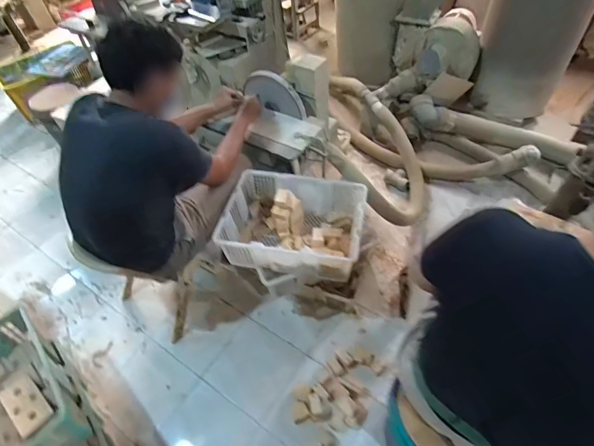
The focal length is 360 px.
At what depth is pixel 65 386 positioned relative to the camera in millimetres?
1156

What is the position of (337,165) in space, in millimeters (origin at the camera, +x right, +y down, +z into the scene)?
(177, -248, 1565)

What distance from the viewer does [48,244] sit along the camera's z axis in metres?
1.881

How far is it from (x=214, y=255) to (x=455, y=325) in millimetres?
1164

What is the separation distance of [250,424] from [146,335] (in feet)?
1.941

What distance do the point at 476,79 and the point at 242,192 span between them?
168.7 centimetres

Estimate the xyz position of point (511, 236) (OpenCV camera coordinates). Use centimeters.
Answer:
(34.5, 2.1, 58.2)

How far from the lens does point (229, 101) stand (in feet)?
5.164

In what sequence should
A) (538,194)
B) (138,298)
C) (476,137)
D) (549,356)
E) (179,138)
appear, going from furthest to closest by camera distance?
(476,137), (538,194), (138,298), (179,138), (549,356)

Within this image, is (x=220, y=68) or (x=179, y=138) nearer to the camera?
(x=179, y=138)

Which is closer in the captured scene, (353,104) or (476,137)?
(476,137)

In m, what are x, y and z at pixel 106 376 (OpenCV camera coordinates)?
(-0.759, 0.610, 1.443)

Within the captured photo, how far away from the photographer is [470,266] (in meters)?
0.666

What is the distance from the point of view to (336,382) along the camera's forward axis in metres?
1.326

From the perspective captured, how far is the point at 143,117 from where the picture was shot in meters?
1.107

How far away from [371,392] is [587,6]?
7.309 feet

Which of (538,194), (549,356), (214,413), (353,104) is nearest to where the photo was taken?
(549,356)

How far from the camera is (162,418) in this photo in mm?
1343

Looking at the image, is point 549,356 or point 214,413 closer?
point 549,356

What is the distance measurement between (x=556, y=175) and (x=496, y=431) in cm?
172.8

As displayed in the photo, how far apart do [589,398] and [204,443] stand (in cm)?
119.9

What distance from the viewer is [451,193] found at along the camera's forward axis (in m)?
1.919

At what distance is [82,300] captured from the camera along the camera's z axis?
1697 millimetres
